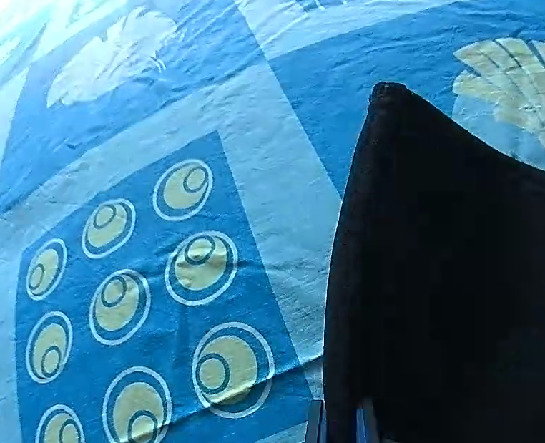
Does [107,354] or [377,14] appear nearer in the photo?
[107,354]

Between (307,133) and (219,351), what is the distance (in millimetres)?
114

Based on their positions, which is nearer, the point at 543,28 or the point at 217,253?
the point at 217,253

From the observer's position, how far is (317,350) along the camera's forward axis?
154 millimetres

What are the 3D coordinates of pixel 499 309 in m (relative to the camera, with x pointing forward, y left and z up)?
(0.137, -0.080, -0.029)

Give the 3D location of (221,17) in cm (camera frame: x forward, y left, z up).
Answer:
(32.3, 4.5, 16.4)

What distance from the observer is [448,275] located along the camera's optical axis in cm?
14.2

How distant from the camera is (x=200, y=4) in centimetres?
35.2

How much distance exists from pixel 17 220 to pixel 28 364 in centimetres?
10.9

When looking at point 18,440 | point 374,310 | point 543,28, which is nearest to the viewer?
point 374,310

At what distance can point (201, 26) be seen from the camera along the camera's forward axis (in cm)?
32.5

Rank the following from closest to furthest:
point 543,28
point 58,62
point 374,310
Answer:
point 374,310 < point 543,28 < point 58,62

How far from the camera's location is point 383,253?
0.136 m

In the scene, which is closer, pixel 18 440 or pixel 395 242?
pixel 395 242

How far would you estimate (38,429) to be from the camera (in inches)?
6.77

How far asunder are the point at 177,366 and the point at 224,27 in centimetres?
25.0

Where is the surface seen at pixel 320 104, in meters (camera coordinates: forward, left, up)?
(0.227, -0.024, 0.063)

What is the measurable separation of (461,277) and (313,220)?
0.223ft

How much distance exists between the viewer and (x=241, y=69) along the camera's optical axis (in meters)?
0.268

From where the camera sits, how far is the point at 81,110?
0.308 m

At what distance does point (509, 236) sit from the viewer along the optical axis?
0.489 feet

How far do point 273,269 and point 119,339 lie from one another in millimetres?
76

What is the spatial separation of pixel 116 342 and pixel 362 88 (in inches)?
6.93
